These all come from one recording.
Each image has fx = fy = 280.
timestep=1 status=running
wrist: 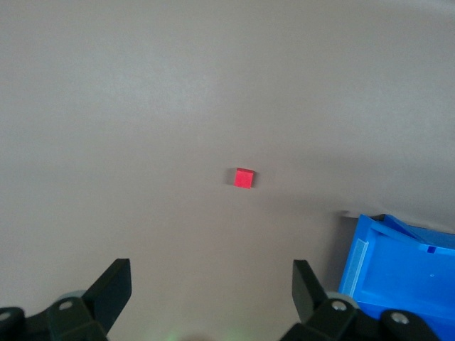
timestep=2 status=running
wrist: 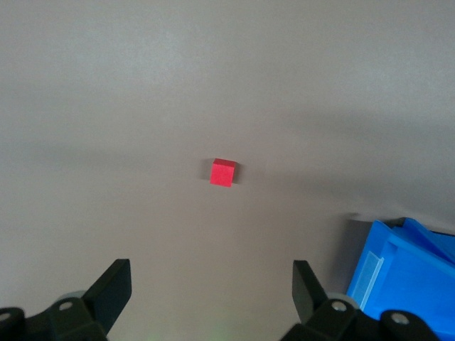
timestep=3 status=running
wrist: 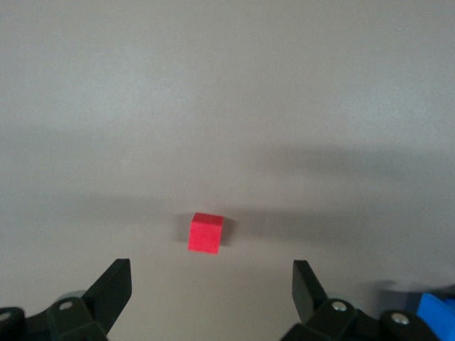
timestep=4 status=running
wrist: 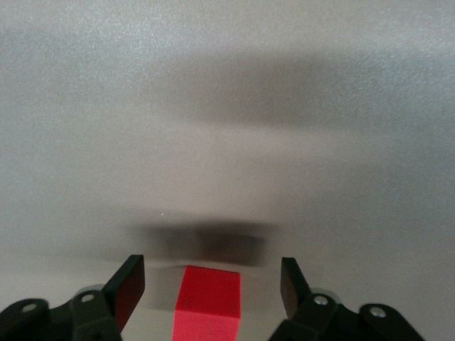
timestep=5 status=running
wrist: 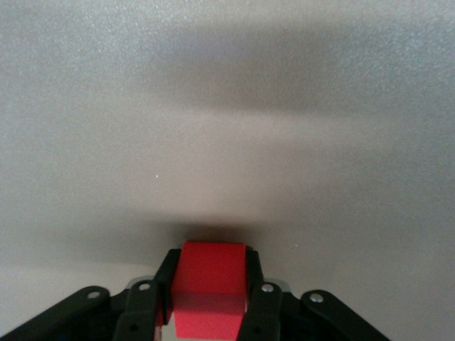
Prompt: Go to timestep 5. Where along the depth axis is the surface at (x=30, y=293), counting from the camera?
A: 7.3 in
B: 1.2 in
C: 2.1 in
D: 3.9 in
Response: A

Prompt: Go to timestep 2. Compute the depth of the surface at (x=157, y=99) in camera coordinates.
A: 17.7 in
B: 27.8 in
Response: A

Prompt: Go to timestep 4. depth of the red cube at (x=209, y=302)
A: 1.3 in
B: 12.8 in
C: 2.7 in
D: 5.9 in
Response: D

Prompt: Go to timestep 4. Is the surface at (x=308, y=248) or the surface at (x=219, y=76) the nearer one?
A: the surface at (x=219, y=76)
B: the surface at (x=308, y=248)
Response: A

